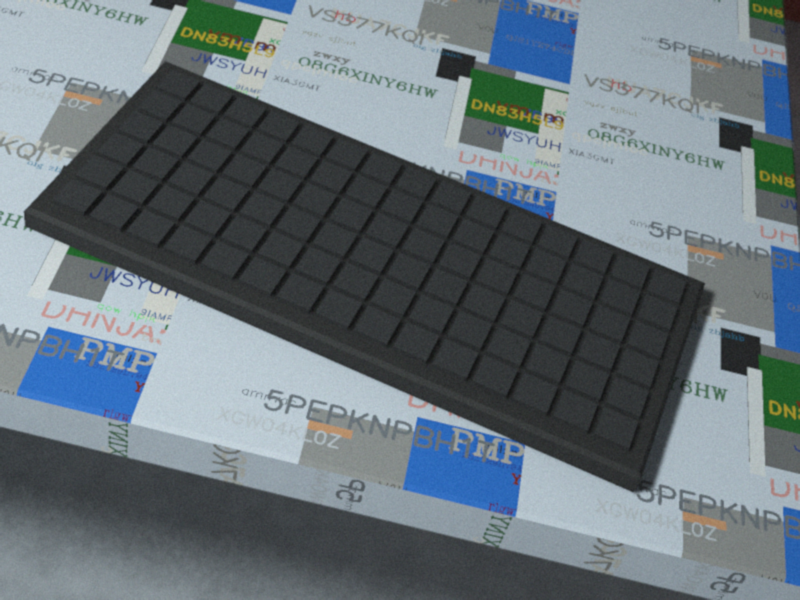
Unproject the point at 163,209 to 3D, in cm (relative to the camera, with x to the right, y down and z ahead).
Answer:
(-11.0, -4.2, 57.9)

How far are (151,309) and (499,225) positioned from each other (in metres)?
0.17

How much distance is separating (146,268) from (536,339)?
0.591ft

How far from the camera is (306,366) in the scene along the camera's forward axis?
555mm

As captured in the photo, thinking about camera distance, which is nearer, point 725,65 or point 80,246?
point 80,246

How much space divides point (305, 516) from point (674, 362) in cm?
102.3

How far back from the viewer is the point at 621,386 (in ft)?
1.83

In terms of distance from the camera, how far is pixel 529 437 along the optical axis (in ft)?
1.77

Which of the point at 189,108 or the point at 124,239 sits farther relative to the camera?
the point at 189,108

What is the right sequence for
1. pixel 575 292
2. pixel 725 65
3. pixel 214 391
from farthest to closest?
pixel 725 65
pixel 575 292
pixel 214 391

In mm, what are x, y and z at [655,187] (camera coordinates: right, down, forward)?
(138, -61, 676)

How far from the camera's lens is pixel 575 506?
1.743ft

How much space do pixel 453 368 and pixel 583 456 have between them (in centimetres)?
6.8

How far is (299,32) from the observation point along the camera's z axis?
2.332 feet

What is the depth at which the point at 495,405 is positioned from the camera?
0.54 metres

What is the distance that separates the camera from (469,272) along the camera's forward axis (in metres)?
0.59

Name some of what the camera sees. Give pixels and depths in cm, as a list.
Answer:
- keyboard (382, 268): 57.9 cm

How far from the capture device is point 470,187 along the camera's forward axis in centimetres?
63.0
